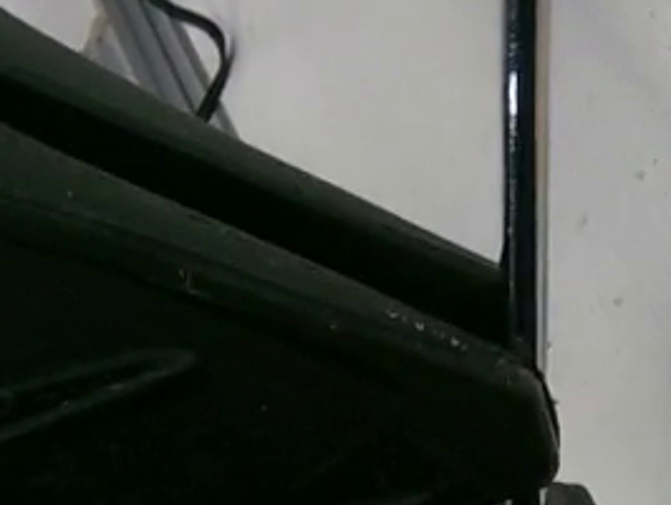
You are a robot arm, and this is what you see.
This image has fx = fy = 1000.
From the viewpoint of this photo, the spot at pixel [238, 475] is 9.8 cm away.
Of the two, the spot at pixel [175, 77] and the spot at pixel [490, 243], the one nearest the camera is the spot at pixel [490, 243].
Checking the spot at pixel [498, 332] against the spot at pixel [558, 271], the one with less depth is the spot at pixel [498, 332].
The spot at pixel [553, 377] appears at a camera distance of 25.8 cm.
